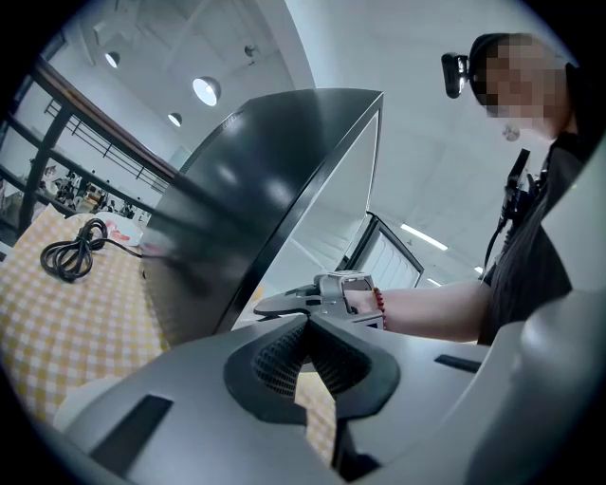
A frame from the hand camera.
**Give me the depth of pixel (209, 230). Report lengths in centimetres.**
approximately 14.3 cm

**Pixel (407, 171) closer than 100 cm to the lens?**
no

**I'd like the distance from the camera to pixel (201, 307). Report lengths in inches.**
approximately 4.6 in

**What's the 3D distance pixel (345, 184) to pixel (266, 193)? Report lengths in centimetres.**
approximately 31.6 cm

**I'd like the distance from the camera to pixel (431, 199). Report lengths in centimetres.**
approximately 251.9 cm

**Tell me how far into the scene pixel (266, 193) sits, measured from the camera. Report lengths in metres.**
approximately 0.134 m

